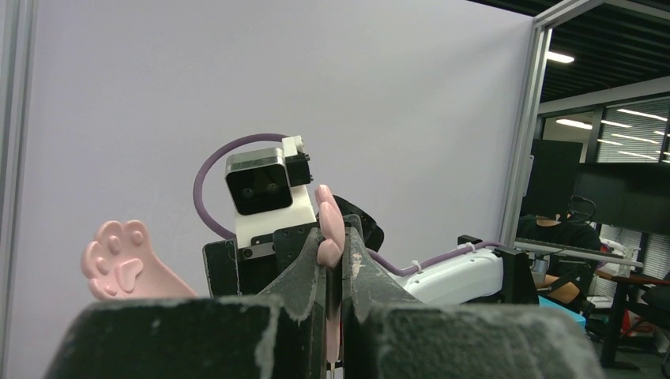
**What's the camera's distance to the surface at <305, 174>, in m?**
0.245 m

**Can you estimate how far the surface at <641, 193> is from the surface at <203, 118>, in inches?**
173.5 in

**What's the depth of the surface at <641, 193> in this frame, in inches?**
137.3 in

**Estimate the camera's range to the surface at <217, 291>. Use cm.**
21.1 cm

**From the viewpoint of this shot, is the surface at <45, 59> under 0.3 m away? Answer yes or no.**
no

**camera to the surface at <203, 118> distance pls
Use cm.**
67.5 cm

